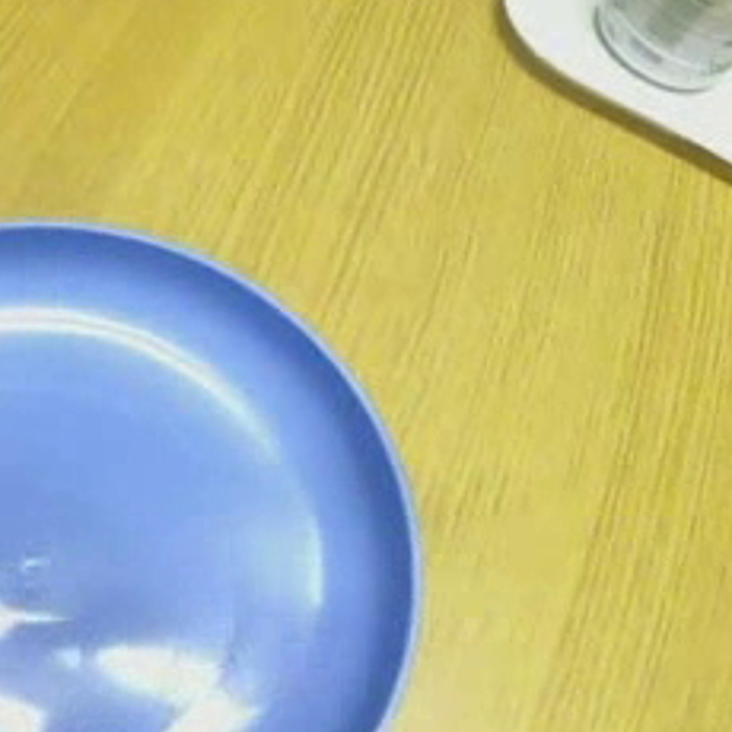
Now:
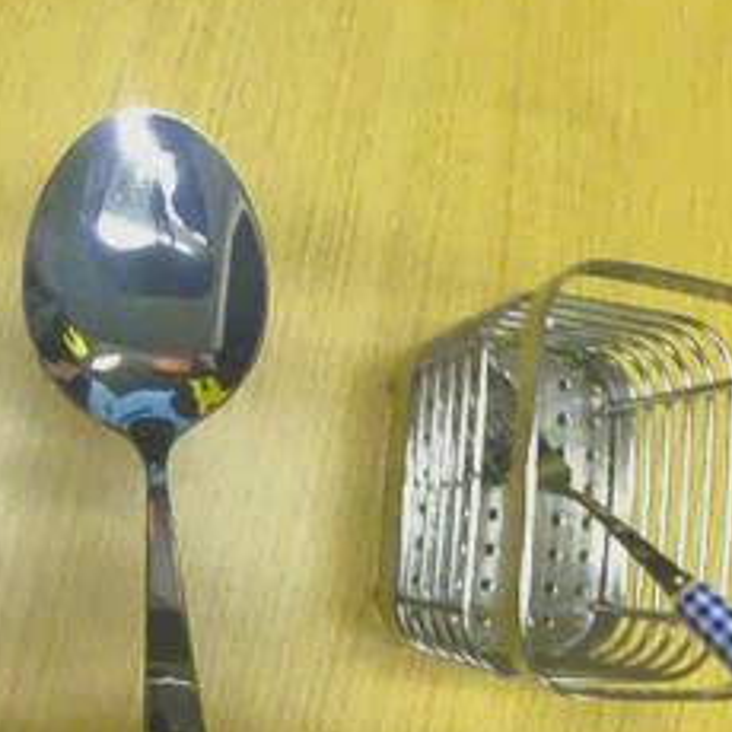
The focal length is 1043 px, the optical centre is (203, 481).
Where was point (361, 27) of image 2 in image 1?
out of view
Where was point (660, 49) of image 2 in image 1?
out of view
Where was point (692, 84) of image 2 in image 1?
out of view
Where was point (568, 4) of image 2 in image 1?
out of view
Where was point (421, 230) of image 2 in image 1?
out of view
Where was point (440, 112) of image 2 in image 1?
out of view
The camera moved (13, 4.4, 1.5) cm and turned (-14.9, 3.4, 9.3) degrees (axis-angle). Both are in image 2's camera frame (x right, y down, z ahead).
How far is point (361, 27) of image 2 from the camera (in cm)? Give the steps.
Same point in image 1: out of view, so can't triangulate
Depth: about 31.2 cm
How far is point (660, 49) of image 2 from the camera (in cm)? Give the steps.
Same point in image 1: out of view, so can't triangulate
Depth: about 32.8 cm
